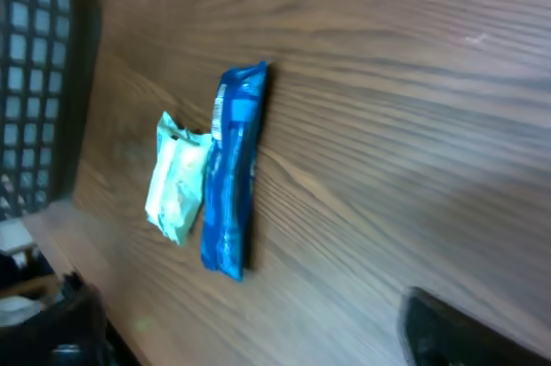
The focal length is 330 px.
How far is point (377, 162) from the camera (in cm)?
23.6
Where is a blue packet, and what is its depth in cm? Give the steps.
Position in the image: (240, 91)
Endpoints: (219, 270), (242, 69)
Size in the image = √((242 − 219)² + (270 − 69)²) = 202 px
Real size ≈ 18.1 cm
Distance from the camera = focal length × real size / size in the image = 330 × 18.1 / 202 = 29.6 cm
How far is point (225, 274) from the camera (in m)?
0.339
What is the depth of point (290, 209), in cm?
28.6
